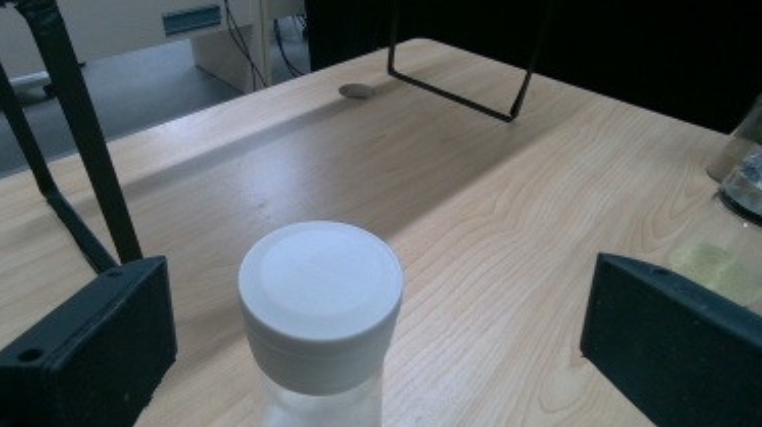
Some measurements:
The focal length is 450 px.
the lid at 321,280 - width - 0.058 meters
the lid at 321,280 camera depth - 0.172 meters
